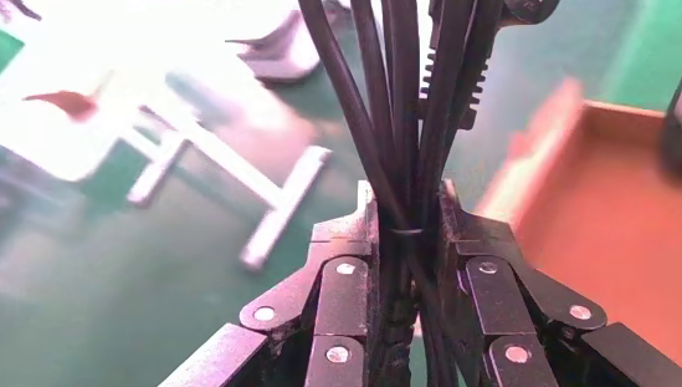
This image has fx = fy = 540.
The camera is separated from pixel (71, 100) by 1.57 m.
In this image, the depth of pixel (660, 237) is roughly 0.47 m.
The real-world distance between pixel (660, 237) and pixel (290, 112) is approximately 1.93 m.
Pixel (647, 280) lies at a distance from pixel (272, 79) of about 2.20 m.
Measured from the camera, pixel (290, 112) is 2.30 m away.
